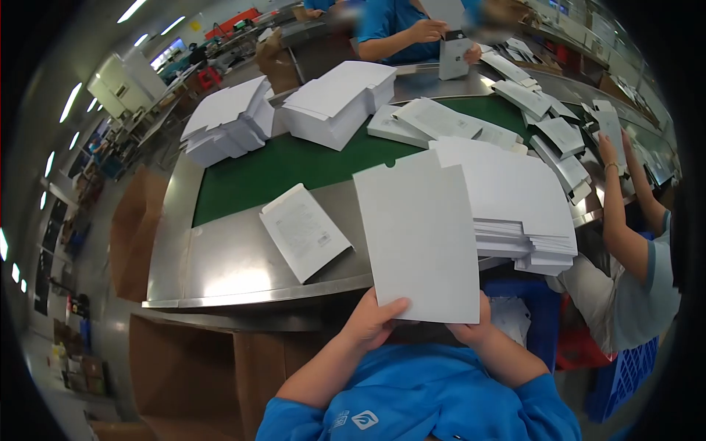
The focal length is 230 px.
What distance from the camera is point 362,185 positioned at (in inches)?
10.99

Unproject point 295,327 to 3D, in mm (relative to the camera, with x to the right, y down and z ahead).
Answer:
(-382, 725, 1632)

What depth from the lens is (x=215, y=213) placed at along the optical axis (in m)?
0.572

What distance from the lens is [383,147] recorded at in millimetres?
533

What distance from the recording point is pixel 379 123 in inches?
20.44

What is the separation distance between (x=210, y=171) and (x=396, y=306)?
0.721 meters

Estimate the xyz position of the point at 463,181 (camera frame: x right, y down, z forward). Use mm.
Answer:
(121, -54, 203)

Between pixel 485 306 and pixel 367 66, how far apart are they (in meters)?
0.655

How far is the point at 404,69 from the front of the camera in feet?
2.487

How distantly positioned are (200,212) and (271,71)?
5.505 ft

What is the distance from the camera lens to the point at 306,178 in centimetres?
55.2

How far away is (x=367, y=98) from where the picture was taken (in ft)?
1.757

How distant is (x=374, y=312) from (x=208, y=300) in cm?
40.7

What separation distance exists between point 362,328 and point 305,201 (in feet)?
0.971

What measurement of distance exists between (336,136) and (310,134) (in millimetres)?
86

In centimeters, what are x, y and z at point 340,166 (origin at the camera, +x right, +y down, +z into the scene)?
(-1.2, -17.1, 54.5)

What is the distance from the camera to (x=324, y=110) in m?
0.485

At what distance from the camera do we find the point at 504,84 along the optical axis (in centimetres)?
48.4
